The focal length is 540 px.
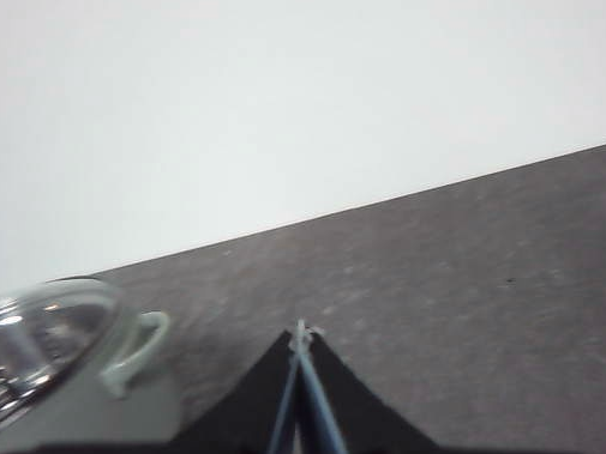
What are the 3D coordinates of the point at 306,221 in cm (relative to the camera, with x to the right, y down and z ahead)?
(0.5, -0.9, 81.7)

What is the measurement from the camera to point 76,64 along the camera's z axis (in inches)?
29.70

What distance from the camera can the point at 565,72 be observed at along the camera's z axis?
26.40 inches

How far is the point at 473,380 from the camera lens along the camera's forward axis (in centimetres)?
41.2

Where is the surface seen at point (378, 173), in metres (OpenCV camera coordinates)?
(0.107, -0.076, 0.765)

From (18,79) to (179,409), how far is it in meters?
0.575

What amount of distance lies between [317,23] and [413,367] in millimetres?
449

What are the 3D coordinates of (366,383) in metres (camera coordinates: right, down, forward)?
(0.053, 0.131, 0.447)

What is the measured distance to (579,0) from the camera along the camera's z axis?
0.632m

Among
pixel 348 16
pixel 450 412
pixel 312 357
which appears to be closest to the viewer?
pixel 312 357

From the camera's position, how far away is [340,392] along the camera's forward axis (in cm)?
9.6

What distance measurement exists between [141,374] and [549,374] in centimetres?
29.5

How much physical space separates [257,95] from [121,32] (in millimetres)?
195

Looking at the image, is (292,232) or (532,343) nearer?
(532,343)

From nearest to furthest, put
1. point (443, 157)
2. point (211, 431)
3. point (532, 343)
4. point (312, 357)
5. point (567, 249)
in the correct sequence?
1. point (211, 431)
2. point (312, 357)
3. point (532, 343)
4. point (567, 249)
5. point (443, 157)

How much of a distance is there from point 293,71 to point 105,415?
50.0 cm

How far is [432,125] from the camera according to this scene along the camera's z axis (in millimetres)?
723

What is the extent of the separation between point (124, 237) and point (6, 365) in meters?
0.419

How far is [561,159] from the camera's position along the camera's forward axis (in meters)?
0.715

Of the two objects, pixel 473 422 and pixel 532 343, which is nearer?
pixel 473 422

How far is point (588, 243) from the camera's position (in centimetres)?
52.1

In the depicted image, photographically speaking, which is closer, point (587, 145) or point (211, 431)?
point (211, 431)

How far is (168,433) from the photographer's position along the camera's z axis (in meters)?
0.418
